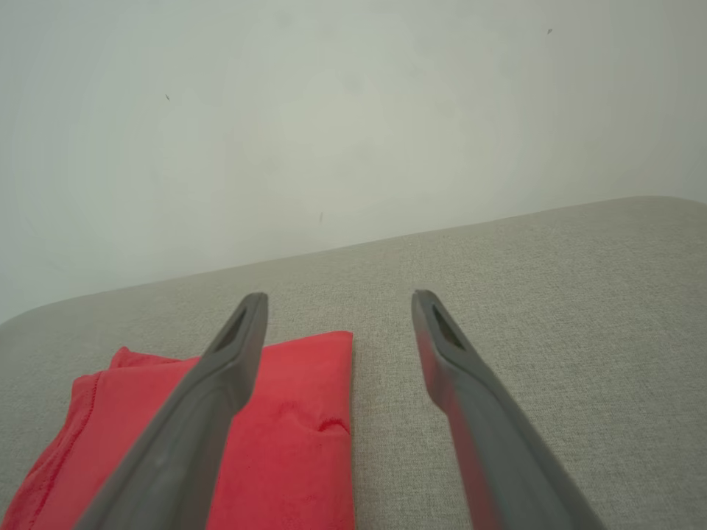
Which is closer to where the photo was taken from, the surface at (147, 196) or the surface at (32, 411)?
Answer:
The surface at (32, 411).
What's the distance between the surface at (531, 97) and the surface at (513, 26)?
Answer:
10cm.
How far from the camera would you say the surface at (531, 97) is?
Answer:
52cm.
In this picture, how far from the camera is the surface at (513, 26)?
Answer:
48cm.
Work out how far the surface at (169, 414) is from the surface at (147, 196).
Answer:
68cm.
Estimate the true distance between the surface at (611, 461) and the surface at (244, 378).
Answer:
20cm.
